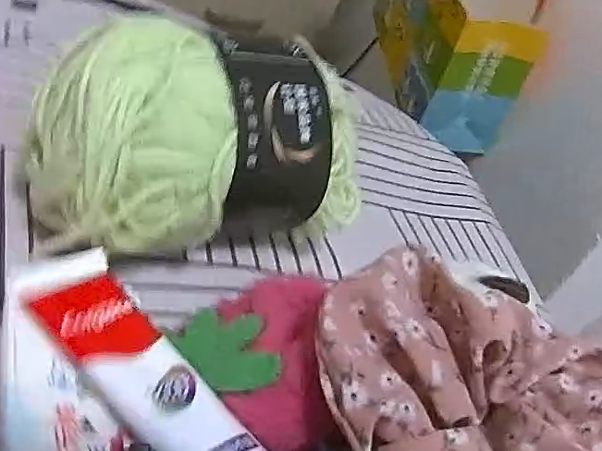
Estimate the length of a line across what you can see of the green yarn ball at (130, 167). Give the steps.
True size: about 7.5 cm
Edge pixels: (130, 15), (130, 253)
Size in the image = 253 - 15 = 238 px
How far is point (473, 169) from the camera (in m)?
0.786
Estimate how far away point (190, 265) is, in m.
0.253
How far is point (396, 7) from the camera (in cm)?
77.5
